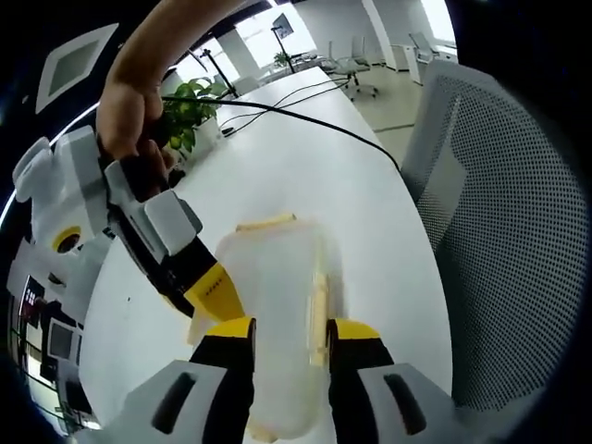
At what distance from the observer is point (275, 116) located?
0.599 meters

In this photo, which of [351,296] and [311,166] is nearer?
[351,296]

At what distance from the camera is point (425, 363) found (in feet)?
0.355

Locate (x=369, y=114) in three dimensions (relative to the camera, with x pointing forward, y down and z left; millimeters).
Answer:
(1987, -1417, -946)

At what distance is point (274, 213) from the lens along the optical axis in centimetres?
29.2

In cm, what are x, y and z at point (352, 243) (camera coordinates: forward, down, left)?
(21.1, 1.6, -6.6)

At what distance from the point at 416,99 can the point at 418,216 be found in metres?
2.952

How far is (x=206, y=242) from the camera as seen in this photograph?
0.317 metres

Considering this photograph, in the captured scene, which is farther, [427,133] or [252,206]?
[252,206]

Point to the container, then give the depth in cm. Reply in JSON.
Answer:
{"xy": [277, 305], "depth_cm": 20.1}

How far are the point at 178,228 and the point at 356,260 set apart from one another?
170 mm

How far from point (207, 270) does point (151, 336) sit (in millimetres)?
298

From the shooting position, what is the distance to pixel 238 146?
1.787 ft

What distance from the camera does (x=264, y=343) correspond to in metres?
0.179

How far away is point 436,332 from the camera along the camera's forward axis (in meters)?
0.120

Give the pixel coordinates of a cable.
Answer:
(315, 121)

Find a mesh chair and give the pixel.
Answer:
[509, 213]

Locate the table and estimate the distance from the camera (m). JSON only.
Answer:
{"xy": [306, 167], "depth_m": 0.330}

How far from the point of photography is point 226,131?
70.7cm

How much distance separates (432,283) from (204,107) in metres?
0.792

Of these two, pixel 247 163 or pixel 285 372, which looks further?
pixel 247 163
